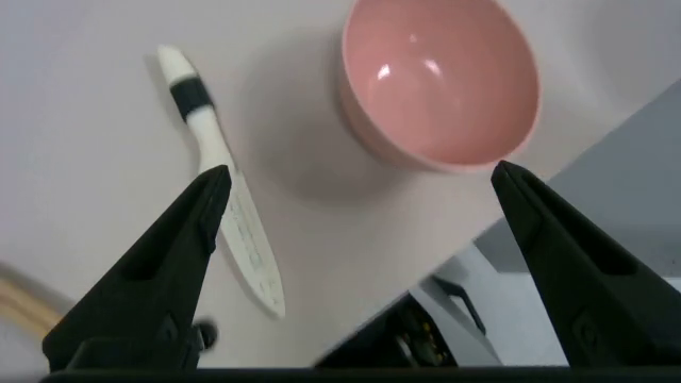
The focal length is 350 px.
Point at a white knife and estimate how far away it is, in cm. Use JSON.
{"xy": [242, 229], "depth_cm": 23.8}
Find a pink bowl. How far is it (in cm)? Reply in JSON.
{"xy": [441, 78], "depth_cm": 30.0}
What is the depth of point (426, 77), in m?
0.304
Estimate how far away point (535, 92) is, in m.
0.246
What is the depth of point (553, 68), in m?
0.361
